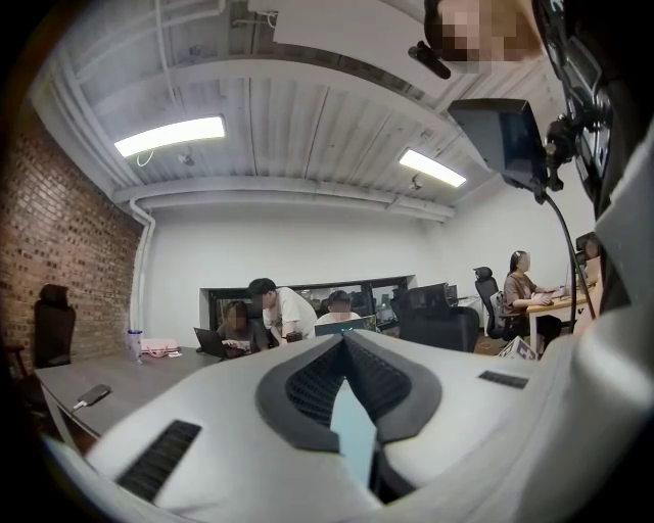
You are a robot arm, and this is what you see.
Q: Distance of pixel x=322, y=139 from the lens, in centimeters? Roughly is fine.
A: Depth: 148 centimeters.
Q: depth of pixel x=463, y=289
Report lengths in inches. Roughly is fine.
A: Maybe 87 inches.
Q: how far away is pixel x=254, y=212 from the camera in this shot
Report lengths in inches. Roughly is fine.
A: 79 inches from the camera.
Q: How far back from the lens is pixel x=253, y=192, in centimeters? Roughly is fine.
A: About 160 centimeters from the camera.
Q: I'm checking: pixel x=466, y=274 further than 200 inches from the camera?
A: no
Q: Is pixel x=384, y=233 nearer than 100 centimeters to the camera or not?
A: no
